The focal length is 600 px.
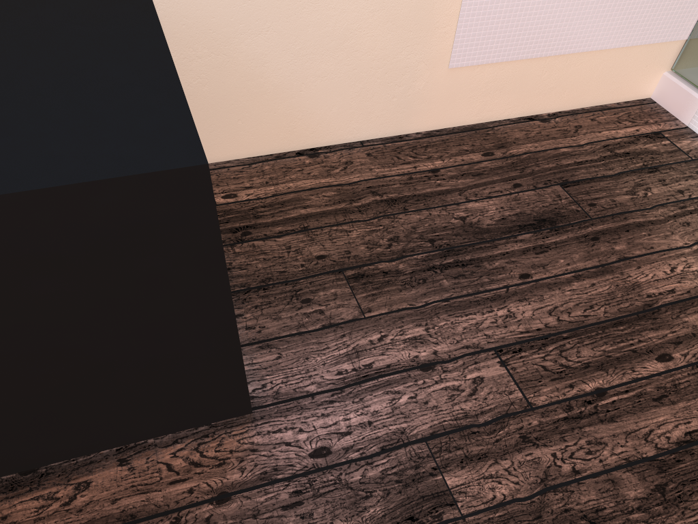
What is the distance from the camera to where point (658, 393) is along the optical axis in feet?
5.26

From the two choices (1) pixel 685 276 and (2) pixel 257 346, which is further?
(1) pixel 685 276

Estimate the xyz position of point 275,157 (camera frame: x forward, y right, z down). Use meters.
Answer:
(2.24, -0.27, -0.47)

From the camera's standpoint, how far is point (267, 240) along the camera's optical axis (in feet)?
6.32

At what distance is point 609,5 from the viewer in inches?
87.6

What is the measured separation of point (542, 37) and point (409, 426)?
5.16ft

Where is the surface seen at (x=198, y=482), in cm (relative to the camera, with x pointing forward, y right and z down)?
(139, -35, 45)

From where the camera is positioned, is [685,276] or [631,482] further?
[685,276]

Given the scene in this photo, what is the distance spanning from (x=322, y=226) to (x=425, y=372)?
637mm

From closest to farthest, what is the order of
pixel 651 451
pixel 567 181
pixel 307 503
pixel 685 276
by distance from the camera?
pixel 307 503 < pixel 651 451 < pixel 685 276 < pixel 567 181

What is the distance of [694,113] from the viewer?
2.48 m

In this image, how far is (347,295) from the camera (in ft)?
5.85

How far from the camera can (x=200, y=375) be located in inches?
50.8

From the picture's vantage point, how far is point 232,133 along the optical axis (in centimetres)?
213

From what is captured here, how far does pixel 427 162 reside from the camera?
2263 millimetres

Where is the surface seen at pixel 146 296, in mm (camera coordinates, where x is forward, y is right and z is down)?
(1032, -347, 18)

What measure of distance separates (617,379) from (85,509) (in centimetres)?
136

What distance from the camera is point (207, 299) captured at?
109cm

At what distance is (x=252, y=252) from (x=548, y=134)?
1.34 m

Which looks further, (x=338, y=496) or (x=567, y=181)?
(x=567, y=181)

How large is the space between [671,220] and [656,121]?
2.19 feet

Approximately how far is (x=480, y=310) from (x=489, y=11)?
1.07 meters

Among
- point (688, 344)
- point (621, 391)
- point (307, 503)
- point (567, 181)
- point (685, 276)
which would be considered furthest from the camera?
point (567, 181)
